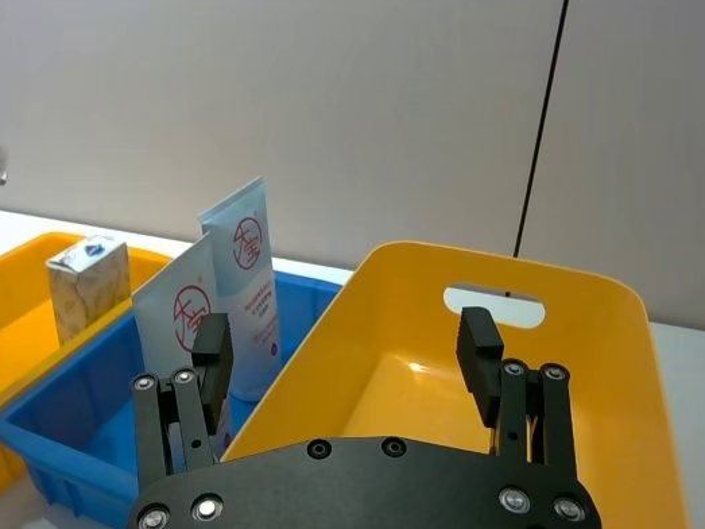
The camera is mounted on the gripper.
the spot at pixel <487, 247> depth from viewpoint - 549 millimetres
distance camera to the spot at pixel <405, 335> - 450 millimetres
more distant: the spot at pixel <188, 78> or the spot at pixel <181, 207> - the spot at pixel <181, 207>
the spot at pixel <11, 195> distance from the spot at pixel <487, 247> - 646 millimetres
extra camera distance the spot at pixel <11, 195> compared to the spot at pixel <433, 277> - 309 millimetres
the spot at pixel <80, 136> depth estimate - 632 millimetres
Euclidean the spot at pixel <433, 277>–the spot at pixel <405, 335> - 66 millimetres
